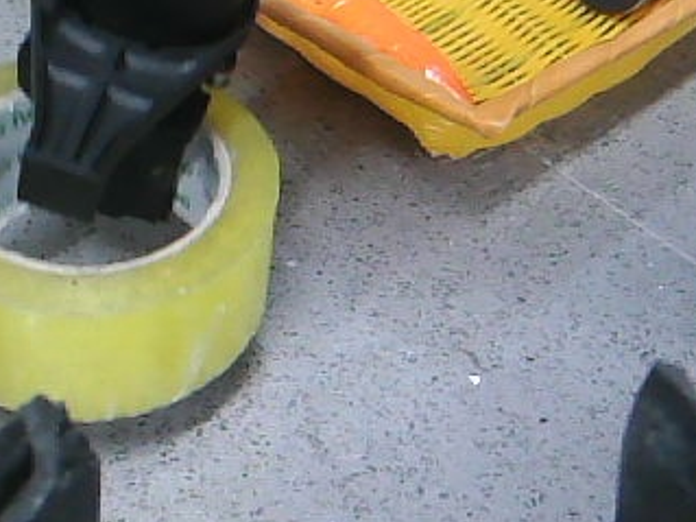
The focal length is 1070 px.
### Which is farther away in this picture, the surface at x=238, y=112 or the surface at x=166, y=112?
the surface at x=238, y=112

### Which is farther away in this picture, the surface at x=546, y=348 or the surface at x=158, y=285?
the surface at x=546, y=348

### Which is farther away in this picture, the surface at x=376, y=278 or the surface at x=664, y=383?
the surface at x=376, y=278

